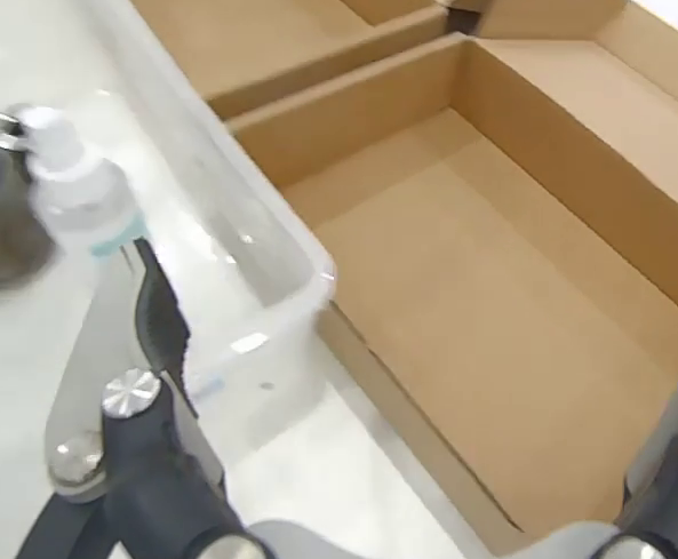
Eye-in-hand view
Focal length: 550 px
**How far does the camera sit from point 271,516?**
In this image, the depth of point 271,516 is roughly 28.8 cm.

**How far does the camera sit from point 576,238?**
In this image, the depth of point 576,238 is roughly 36.9 cm.

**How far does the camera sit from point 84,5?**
In this image, the depth of point 84,5 is roughly 38.0 cm.

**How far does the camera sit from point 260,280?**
In this image, the depth of point 260,280 is roughly 33.0 cm.

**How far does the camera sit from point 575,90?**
In this image, the depth of point 575,90 is roughly 37.9 cm.

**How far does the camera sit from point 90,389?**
In this image, the depth of point 90,389 is roughly 10.0 cm.

